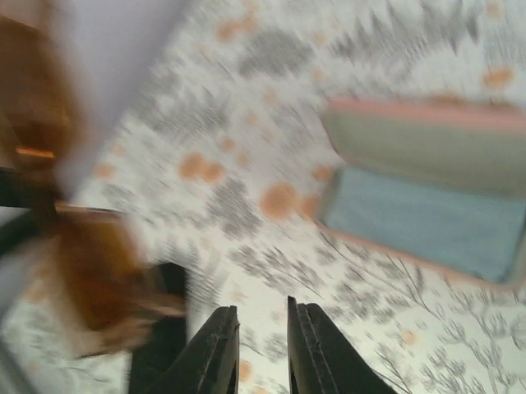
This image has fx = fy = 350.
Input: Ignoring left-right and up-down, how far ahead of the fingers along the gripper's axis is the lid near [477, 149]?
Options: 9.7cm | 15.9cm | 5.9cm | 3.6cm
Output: 15.9cm
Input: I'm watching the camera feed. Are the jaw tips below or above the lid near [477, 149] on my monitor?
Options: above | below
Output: below
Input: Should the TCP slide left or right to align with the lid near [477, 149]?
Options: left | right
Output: right
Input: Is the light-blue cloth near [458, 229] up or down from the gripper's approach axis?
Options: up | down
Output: down
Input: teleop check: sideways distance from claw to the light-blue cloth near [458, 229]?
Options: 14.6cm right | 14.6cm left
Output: 14.6cm right
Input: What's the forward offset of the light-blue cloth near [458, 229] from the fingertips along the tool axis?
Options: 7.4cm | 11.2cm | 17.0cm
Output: 17.0cm
